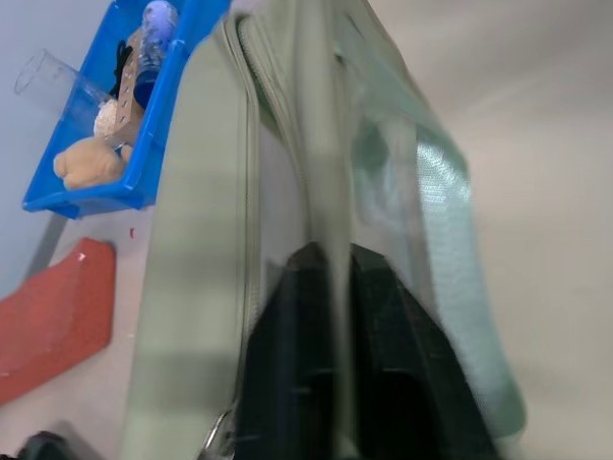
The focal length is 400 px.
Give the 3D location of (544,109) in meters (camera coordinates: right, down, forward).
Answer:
(0.139, -0.070, 0.235)

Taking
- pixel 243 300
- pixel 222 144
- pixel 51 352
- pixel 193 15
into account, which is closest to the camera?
pixel 243 300

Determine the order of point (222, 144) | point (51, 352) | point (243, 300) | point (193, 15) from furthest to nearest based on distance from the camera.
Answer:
point (193, 15) > point (51, 352) > point (222, 144) > point (243, 300)

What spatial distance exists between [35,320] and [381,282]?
463mm

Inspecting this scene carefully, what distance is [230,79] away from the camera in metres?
0.135

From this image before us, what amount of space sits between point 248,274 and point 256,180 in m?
0.028

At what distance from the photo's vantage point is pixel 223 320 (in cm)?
10.4

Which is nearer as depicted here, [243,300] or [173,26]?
[243,300]

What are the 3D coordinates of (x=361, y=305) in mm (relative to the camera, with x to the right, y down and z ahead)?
(9, 13, 68)

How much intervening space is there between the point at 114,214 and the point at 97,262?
0.269 feet

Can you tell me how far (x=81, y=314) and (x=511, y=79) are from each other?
1.343 feet

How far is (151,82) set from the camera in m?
0.456

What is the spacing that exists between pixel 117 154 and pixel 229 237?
1.426 ft

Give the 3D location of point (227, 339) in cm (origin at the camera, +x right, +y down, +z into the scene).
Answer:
(-2.0, 2.8, 10.1)

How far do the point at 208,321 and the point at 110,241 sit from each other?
0.413 metres

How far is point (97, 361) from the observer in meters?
0.390

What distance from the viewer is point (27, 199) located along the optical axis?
19.56 inches

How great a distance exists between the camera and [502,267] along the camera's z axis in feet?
0.683

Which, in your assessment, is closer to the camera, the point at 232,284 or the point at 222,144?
the point at 232,284

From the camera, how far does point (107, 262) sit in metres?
0.425

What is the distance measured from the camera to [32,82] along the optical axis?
45.3cm

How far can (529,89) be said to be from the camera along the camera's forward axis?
24.5cm

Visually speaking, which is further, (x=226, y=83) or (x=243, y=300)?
(x=226, y=83)
